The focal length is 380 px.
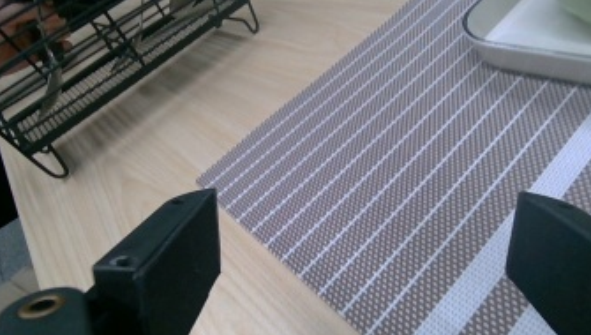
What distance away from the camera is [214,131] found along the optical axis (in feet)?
0.853

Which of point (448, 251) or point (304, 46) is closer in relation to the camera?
point (448, 251)

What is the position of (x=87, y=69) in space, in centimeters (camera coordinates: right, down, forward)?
(-17.7, -8.4, 34.5)

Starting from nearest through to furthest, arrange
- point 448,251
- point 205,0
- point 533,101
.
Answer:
point 448,251, point 533,101, point 205,0

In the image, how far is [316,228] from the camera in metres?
0.171

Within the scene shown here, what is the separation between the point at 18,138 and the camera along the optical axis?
0.925ft

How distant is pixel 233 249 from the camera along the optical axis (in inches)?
7.16

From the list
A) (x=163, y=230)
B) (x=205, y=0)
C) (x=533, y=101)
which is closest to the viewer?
(x=163, y=230)

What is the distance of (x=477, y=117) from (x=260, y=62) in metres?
0.178

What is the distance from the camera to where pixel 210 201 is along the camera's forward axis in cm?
9.3

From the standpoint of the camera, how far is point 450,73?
0.207 m

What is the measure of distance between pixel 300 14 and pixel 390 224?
0.241 metres

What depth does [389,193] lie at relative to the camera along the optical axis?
0.168 meters

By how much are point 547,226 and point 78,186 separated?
0.287m

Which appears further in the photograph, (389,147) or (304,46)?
(304,46)

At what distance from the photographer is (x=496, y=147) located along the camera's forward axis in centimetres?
16.2

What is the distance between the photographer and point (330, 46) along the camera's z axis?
27.9 cm

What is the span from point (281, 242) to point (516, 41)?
164 millimetres

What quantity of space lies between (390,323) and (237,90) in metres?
0.205

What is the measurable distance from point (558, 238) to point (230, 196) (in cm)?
16.0

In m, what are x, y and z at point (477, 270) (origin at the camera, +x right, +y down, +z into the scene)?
(0.064, 0.036, 0.129)

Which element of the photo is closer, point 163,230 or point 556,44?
point 163,230

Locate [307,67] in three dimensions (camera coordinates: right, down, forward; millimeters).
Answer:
(9, -69, 270)
